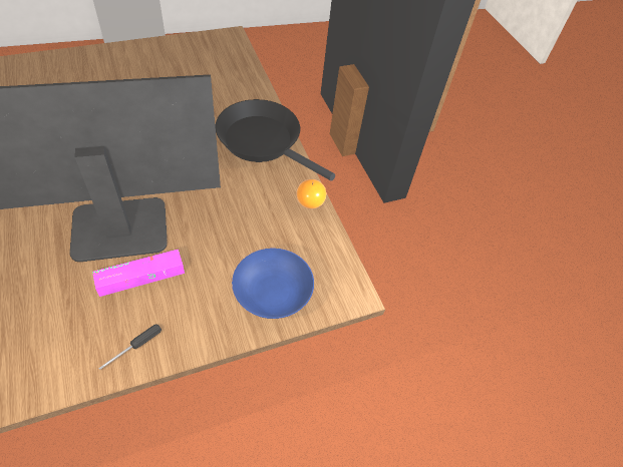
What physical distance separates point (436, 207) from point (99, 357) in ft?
6.025

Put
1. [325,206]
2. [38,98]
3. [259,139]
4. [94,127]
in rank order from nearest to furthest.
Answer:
1. [38,98]
2. [94,127]
3. [325,206]
4. [259,139]

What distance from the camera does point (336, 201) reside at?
2.487 metres

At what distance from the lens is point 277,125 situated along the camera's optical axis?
1.525 metres

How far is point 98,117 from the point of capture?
983mm

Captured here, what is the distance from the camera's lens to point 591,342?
2.138 m

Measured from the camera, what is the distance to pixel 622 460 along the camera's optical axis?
185.6 cm

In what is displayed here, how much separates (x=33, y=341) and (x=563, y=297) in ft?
6.793

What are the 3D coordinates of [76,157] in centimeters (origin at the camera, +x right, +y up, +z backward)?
(-46.3, 14.9, -101.5)

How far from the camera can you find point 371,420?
1869 millimetres

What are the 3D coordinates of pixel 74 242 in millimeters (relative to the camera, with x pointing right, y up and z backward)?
(-559, -20, -1214)

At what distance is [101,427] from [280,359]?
0.666 metres

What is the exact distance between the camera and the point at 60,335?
1084 millimetres

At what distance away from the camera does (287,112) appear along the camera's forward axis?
1.513 metres

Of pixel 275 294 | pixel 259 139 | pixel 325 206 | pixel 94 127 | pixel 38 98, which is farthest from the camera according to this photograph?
pixel 259 139

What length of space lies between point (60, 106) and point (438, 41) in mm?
1331

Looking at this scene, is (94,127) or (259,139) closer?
(94,127)

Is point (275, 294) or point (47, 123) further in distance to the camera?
point (275, 294)

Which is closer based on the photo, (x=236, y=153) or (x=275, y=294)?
(x=275, y=294)

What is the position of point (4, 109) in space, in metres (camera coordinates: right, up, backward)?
(-0.552, 0.223, -0.927)

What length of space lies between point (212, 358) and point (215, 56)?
3.489ft

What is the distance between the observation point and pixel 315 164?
1.357m

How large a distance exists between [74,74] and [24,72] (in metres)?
0.148
